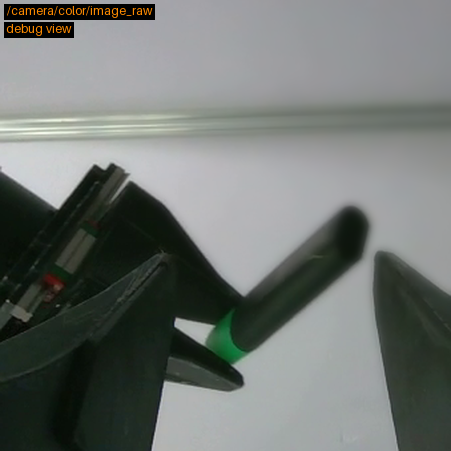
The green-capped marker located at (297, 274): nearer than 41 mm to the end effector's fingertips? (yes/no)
yes

